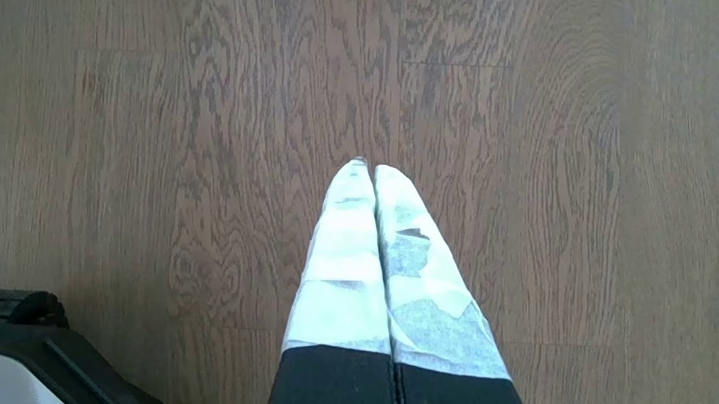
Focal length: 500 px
The distance between the lens and the spot at (520, 74) is 596 millimeters.
Relative to the camera, the spot at (699, 374) sits at a depth of 608 millimeters.
The straight-line distance between the spot at (520, 74) and the spot at (505, 44) is 39 millimeters.
The spot at (669, 216) lies at roughly 606 millimeters from the camera.
The picture puts the spot at (111, 212) at a depth of 568 millimeters.
The range from the camera to the spot at (26, 15) is 567 millimeters.
In camera coordinates, the spot at (505, 44) has a depth of 596 millimeters.
